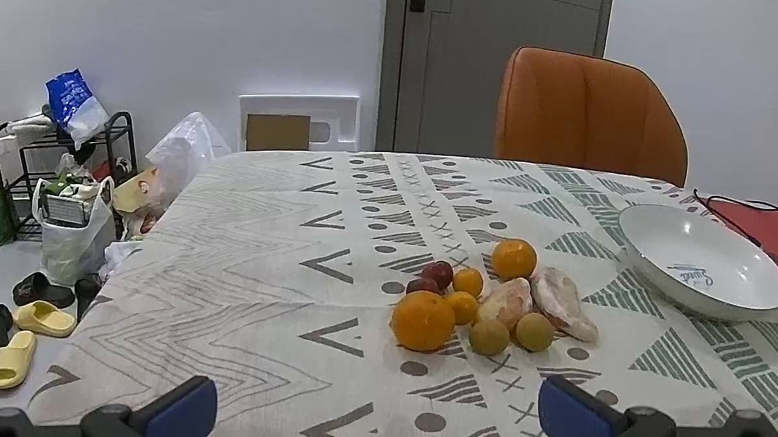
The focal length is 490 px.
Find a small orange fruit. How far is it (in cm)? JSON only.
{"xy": [423, 319], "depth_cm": 31.2}
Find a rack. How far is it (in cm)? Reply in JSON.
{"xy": [26, 227], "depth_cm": 174.3}
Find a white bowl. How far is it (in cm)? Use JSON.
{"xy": [714, 272], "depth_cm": 43.8}
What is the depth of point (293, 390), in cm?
27.9
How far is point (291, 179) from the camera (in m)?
0.560
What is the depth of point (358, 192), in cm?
53.0
